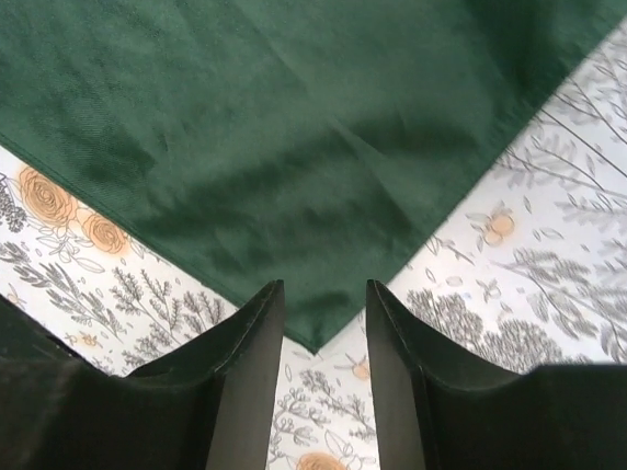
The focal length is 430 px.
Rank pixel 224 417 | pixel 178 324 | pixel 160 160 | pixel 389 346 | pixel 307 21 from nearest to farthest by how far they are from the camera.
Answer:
pixel 224 417, pixel 389 346, pixel 307 21, pixel 160 160, pixel 178 324

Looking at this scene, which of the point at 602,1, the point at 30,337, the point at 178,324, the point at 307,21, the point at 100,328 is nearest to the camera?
the point at 602,1

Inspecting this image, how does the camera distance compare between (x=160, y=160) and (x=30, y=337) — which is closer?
(x=160, y=160)

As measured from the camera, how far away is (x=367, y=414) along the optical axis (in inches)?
10.64

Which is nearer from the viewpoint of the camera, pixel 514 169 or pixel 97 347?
pixel 514 169

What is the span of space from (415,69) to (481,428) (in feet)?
0.535

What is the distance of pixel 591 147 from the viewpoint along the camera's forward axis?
0.171 metres

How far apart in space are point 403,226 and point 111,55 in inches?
6.51

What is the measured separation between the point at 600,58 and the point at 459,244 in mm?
94

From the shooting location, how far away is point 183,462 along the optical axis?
0.056 meters

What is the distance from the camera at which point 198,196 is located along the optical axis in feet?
0.765

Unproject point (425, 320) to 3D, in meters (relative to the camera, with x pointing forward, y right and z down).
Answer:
(0.228, 0.060, 0.046)

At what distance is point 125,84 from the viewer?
21.7 cm

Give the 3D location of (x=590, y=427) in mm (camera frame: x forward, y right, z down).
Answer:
(30, 20, 14)

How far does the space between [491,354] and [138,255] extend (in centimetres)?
21.1

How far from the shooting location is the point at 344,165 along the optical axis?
0.204 metres

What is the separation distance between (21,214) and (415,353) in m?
0.283

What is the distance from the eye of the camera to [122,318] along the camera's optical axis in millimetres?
293

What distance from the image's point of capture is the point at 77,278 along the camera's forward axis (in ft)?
0.943

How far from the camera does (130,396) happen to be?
4.2 cm

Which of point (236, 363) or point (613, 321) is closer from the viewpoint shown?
point (236, 363)

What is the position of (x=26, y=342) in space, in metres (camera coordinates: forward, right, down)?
(0.334, -0.220, 0.082)

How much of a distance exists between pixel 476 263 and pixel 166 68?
0.579ft
